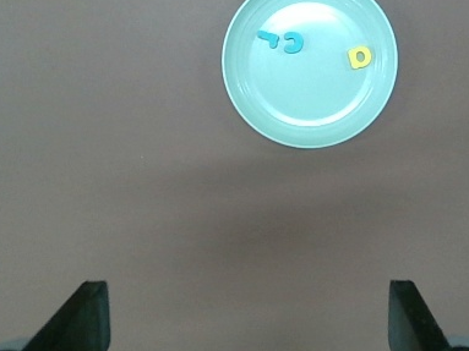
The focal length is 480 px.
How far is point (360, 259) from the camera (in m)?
0.59
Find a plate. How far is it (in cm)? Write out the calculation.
Position in the image: (310, 44)
Opposite edges: (222, 60), (397, 60)
Size in the image = 397 - 222 = 175 px
Actual size ≈ 19.7 cm
Depth = focal length × actual size / size in the image = 480 × 19.7 / 175 = 54.0 cm
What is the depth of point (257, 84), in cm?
55.4
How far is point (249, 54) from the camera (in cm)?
54.7
